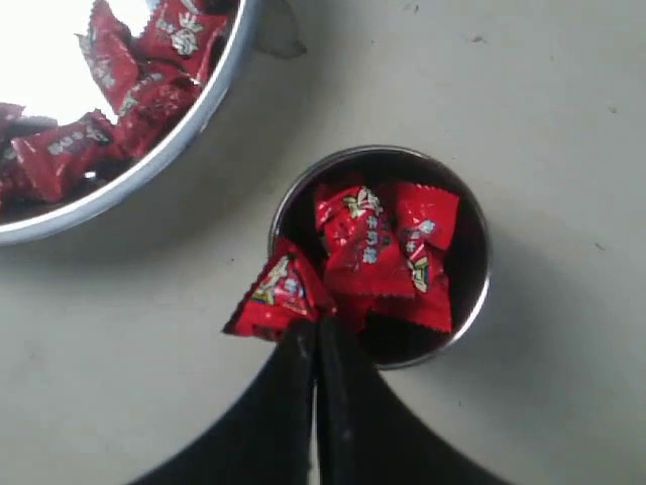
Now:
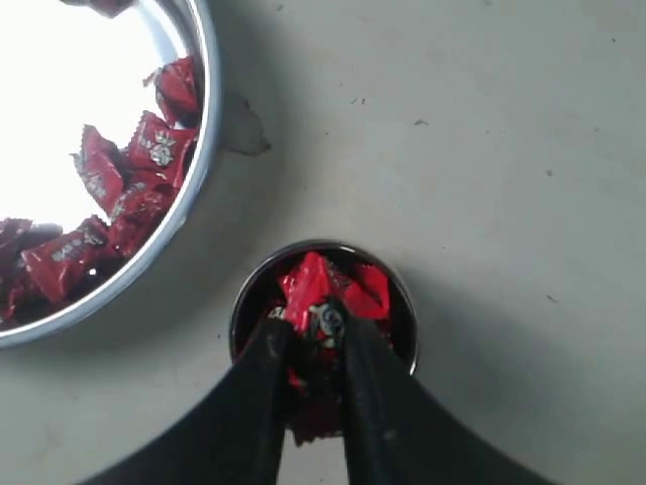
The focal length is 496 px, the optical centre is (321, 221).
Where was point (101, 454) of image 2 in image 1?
[92, 377]
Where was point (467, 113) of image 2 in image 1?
[532, 34]
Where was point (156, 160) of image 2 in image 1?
[178, 47]
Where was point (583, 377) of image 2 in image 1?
[624, 333]
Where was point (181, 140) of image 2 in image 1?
[209, 28]
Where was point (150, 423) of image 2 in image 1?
[150, 348]
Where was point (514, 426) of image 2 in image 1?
[545, 379]
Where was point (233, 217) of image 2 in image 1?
[257, 129]
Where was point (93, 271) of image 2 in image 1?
[92, 173]
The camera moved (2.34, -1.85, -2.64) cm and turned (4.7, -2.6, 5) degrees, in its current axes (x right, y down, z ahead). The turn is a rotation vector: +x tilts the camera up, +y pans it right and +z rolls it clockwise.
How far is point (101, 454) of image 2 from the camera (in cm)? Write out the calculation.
In image 1: (92, 377)
Lens distortion: small
Corrected for the turn = (92, 377) rotated by (-4.7, 2.6, -5) degrees = (128, 438)
Disparity in x = 128 − 101 = 27 px
Pixels from centre = 128 − 321 = -193 px
Depth = (focal length × move right − pixels from centre × move ahead) ÷ disparity = (496 × 2.34 − (-193) × (-2.64)) ÷ 27 = (1160.64 − 509.52) ÷ 27 = 651.12 ÷ 27 = 24.1 cm
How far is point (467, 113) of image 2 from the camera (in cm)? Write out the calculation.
In image 1: (532, 34)
Lens distortion: small
Corrected for the turn = (532, 34) rotated by (-4.7, 2.6, -5) degrees = (537, 58)
Disparity in x = 537 − 467 = 70 px
Pixels from centre = 537 − 321 = 216 px
Depth = (focal length × move right − pixels from centre × move ahead) ÷ disparity = (496 × 2.34 − 216 × (-2.64)) ÷ 70 = (1160.64 − (-570.24)) ÷ 70 = 1730.88 ÷ 70 = 24.7 cm
